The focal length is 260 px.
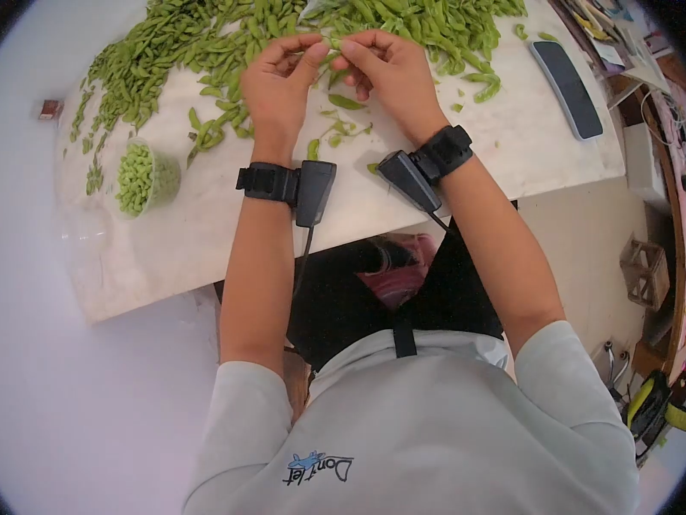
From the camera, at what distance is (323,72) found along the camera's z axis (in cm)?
26.1

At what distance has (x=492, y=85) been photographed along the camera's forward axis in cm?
23.4

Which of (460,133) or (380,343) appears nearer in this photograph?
(460,133)

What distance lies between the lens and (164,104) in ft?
0.96

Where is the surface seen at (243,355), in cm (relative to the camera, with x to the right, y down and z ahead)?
(-10.9, 10.7, 26.0)

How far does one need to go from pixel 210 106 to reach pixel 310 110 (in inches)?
5.65

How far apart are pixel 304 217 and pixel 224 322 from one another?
14.5cm

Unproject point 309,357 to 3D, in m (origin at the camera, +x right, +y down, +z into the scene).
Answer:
(-0.066, 0.200, 0.500)

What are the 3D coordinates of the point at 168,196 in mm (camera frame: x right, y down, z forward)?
(-238, -86, 297)

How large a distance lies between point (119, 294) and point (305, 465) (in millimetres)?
472

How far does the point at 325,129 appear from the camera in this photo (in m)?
0.28

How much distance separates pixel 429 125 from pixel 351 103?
103 millimetres

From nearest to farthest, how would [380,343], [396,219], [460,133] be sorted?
1. [460,133]
2. [396,219]
3. [380,343]

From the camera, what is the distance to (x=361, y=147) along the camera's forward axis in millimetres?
277

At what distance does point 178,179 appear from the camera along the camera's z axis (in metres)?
0.31

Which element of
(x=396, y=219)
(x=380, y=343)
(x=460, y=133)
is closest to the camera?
(x=460, y=133)

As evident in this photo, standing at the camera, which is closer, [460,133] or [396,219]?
[460,133]

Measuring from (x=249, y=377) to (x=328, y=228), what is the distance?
0.18 m

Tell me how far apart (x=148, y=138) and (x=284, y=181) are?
11.30 inches

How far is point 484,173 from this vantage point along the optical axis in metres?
0.22

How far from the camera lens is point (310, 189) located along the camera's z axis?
257mm

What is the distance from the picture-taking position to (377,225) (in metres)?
0.29
